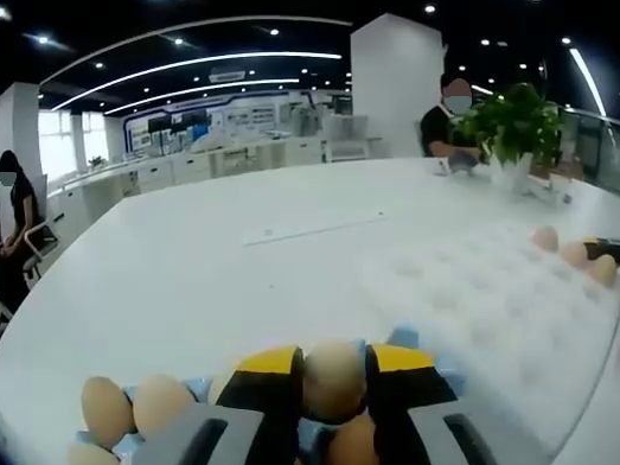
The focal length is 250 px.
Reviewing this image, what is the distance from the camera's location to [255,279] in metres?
0.279

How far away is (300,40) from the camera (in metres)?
3.692

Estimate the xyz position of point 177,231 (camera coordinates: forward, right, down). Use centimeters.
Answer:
(42.4, -24.9, -0.1)

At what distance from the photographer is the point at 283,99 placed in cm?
517.0

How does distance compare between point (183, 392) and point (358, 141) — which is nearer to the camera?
point (183, 392)

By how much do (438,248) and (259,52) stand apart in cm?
502.8

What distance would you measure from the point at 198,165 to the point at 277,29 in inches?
115.89

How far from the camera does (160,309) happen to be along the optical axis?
229 mm

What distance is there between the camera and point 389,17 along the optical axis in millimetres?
2311

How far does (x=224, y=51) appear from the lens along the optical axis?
3.632 meters

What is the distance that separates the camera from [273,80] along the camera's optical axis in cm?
492.5

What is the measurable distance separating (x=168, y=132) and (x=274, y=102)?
8.135 ft

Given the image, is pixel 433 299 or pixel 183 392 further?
pixel 433 299

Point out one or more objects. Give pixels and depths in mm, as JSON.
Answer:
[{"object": "tan egg", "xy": [333, 382], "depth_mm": 92}, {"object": "potted plant", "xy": [513, 125], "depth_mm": 454}, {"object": "white foam egg tray", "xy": [496, 309], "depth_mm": 151}, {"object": "source tray", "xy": [408, 336], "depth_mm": 148}, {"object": "white table", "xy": [199, 273], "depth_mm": 294}]

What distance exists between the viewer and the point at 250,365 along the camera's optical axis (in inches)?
3.49

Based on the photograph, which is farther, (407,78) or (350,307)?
(407,78)

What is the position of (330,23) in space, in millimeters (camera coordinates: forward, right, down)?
(3030, 253, -3400)

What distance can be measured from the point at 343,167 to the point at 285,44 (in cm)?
442.8
